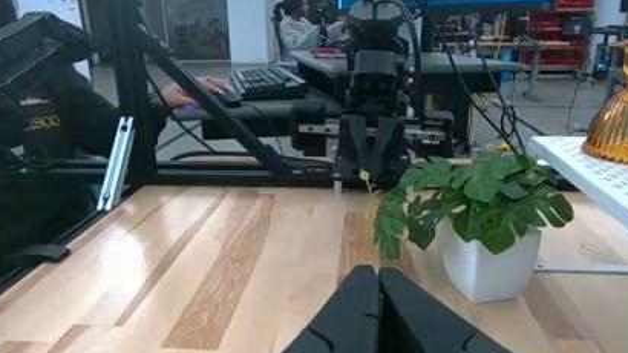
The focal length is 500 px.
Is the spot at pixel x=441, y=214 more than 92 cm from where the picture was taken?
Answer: No
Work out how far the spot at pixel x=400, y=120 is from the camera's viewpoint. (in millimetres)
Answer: Looks like 561 mm.
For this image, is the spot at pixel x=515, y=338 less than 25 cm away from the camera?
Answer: No
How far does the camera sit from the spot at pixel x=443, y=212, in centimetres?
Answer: About 42.1 cm from the camera.
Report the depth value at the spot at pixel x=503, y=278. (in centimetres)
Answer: The spot at pixel x=503, y=278 sits about 43.4 cm away.
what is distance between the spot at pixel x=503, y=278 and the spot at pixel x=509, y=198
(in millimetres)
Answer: About 87 mm, straight-line.
